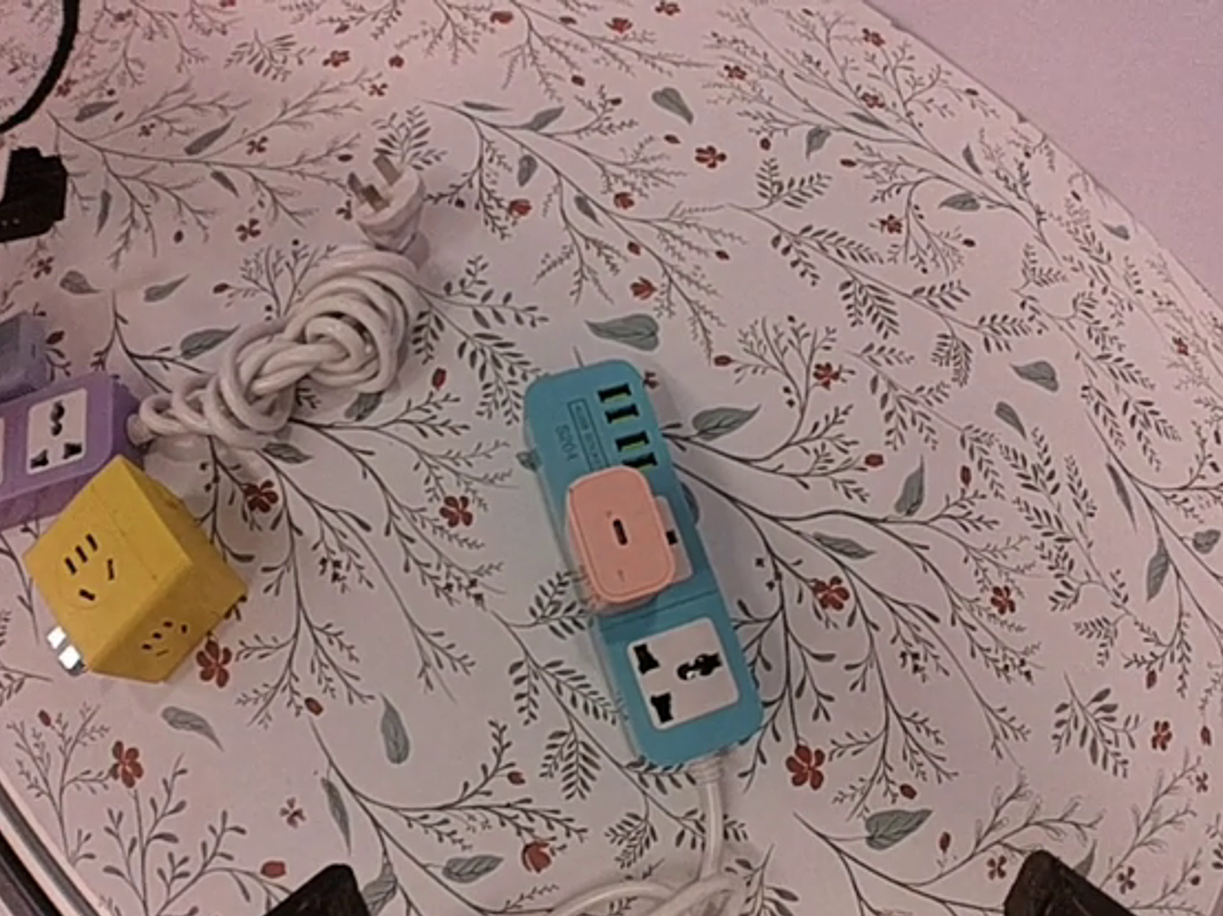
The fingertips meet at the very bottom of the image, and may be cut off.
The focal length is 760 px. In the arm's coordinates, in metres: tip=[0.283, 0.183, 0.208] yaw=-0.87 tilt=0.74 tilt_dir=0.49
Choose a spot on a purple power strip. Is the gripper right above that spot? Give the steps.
Purple power strip: pixel (40, 446)
Spot straight below the gripper: (592, 802)
Gap right in the image ≈ -0.250 m
Gap up in the image ≈ 0.133 m
Image right, in the arm's axes = (cos(yaw), sin(yaw)) = (cos(-0.87), sin(-0.87)) = (0.645, -0.764)
Image up, in the arm's axes = (-sin(yaw), cos(yaw)) = (0.764, 0.645)
Move = gap right · image right + gap up · image up = -0.250 · (0.645, -0.764) + 0.133 · (0.764, 0.645) = (-0.060, 0.277) m
Target = tip + move = (0.283, 0.183) + (-0.060, 0.277) = (0.223, 0.460) m
Distance to move = √((-0.060)² + 0.277²) = 0.283 m
Lined up (within 0.02 m)? 0.283 ≥ 0.02, so no
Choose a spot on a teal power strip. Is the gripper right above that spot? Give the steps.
Teal power strip: pixel (672, 661)
Spot straight below the gripper: (592, 802)
Gap right in the image ≈ 0.028 m
Gap up in the image ≈ 0.053 m
Image right, in the arm's axes = (cos(yaw), sin(yaw)) = (cos(-0.87), sin(-0.87)) = (0.645, -0.764)
Image up, in the arm's axes = (-sin(yaw), cos(yaw)) = (0.764, 0.645)
Move = gap right · image right + gap up · image up = 0.028 · (0.645, -0.764) + 0.053 · (0.764, 0.645) = (0.059, 0.013) m
Target = tip + move = (0.283, 0.183) + (0.059, 0.013) = (0.342, 0.196) m
Distance to move = √(0.059² + 0.013²) = 0.060 m
Lined up (within 0.02 m)? 0.060 ≥ 0.02, so no
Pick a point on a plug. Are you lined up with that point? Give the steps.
Plug: pixel (389, 219)
Spot straight below the gripper: (592, 802)
Gap right in the image ≈ -0.094 m
Gap up in the image ≈ 0.234 m
Image right, in the arm's axes = (cos(yaw), sin(yaw)) = (cos(-0.87), sin(-0.87)) = (0.645, -0.764)
Image up, in the arm's axes = (-sin(yaw), cos(yaw)) = (0.764, 0.645)
Move = gap right · image right + gap up · image up = -0.094 · (0.645, -0.764) + 0.234 · (0.764, 0.645) = (0.118, 0.223) m
Target = tip + move = (0.283, 0.183) + (0.118, 0.223) = (0.401, 0.406) m
Distance to move = √(0.118² + 0.223²) = 0.252 m
Lined up (within 0.02 m)? 0.252 ≥ 0.02, so no
